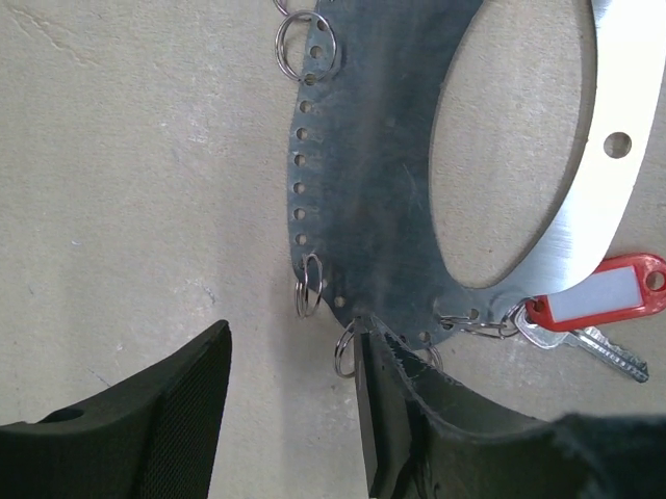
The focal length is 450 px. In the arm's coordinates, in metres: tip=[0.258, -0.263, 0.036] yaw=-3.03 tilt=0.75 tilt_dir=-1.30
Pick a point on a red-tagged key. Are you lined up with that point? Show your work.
Red-tagged key: pixel (629, 290)
Spot straight below the gripper: (311, 308)
Error right in the image ≈ 0.114 m
Error up in the image ≈ 0.010 m
Image right, in the arm's axes = (cos(yaw), sin(yaw)) = (cos(-3.03), sin(-3.03)) = (-0.994, -0.111)
Image up, in the arm's axes = (-sin(yaw), cos(yaw)) = (0.111, -0.994)
Move = error right × image right + error up × image up = 0.114 × (-0.994, -0.111) + 0.010 × (0.111, -0.994) = (-0.112, -0.023) m
Goal = tip + move = (0.258, -0.263) + (-0.112, -0.023) = (0.146, -0.286) m
Length of the move = √((-0.112)² + (-0.023)²) = 0.114 m
Lined up (within 0.02 m)? 0.114 ≥ 0.02, so no
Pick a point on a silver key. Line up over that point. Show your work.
Silver key: pixel (586, 338)
Spot straight below the gripper: (311, 308)
Error right in the image ≈ 0.103 m
Error up in the image ≈ -0.008 m
Image right, in the arm's axes = (cos(yaw), sin(yaw)) = (cos(-3.03), sin(-3.03)) = (-0.994, -0.111)
Image up, in the arm's axes = (-sin(yaw), cos(yaw)) = (0.111, -0.994)
Move = error right × image right + error up × image up = 0.103 × (-0.994, -0.111) + (-0.008) × (0.111, -0.994) = (-0.103, -0.003) m
Goal = tip + move = (0.258, -0.263) + (-0.103, -0.003) = (0.155, -0.266) m
Length of the move = √((-0.103)² + (-0.003)²) = 0.103 m
Lined up to begin with (within 0.02 m)? 0.103 ≥ 0.02, so no
